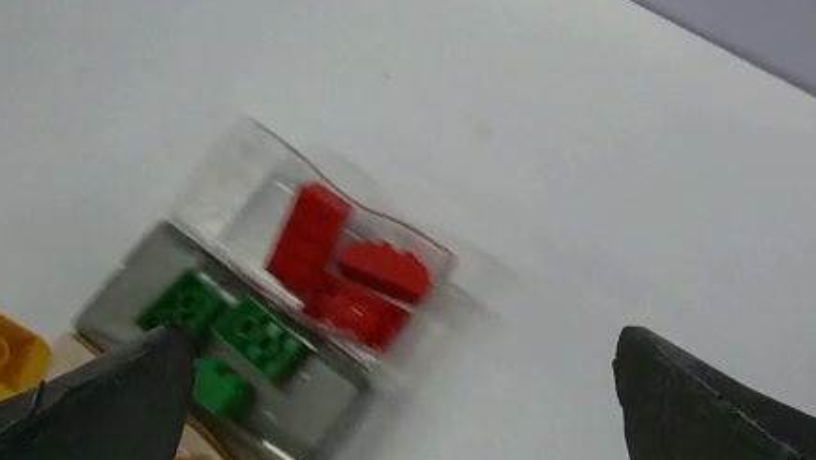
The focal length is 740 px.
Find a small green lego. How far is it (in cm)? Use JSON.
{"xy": [194, 301], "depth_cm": 46.3}
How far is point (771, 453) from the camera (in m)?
0.082
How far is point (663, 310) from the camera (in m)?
0.461
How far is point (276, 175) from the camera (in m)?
0.508
